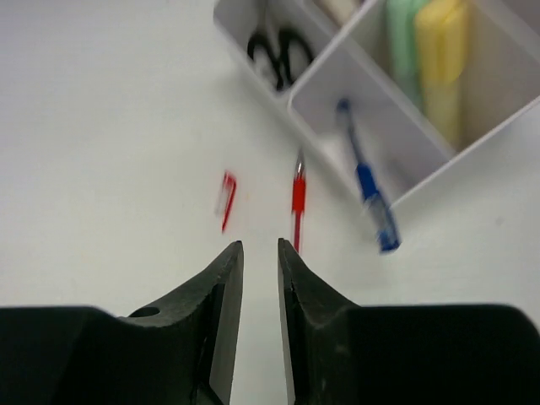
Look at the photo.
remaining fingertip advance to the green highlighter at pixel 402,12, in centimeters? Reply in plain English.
Along the tool axis, the green highlighter at pixel 402,12 sits beyond the tool tip by 11.4 cm.
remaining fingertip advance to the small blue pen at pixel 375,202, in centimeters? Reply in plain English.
Along the tool axis, the small blue pen at pixel 375,202 sits beyond the tool tip by 4.2 cm.
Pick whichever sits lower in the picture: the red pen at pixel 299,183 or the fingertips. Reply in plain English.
The fingertips are lower in the picture.
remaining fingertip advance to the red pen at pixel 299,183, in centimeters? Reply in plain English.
Along the tool axis, the red pen at pixel 299,183 sits beyond the tool tip by 11.1 cm.
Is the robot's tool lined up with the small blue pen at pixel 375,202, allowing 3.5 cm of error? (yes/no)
No
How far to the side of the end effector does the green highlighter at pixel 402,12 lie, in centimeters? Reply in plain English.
The left-right offset of the green highlighter at pixel 402,12 with respect to the end effector is 7.7 cm to the right.
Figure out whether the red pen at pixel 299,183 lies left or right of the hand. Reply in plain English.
Relative to my fingers, the red pen at pixel 299,183 is on my right.
